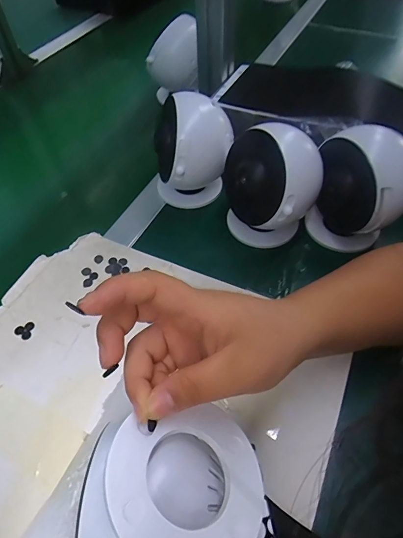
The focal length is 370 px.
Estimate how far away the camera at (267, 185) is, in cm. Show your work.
Opposite edges: (272, 122), (272, 247)
Physical size ≈ 13.6 cm
Size in pixels = 247 - 122 = 125 px
Distance = focal length * physical size / size in pixels = 370 * 13.6 / 125 = 40.3 cm
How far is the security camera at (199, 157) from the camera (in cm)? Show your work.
Opposite edges: (193, 91), (193, 209)
Physical size ≈ 14.0 cm
Size in pixels = 209 - 91 = 118 px
Distance = focal length * physical size / size in pixels = 370 * 14.0 / 118 = 43.9 cm
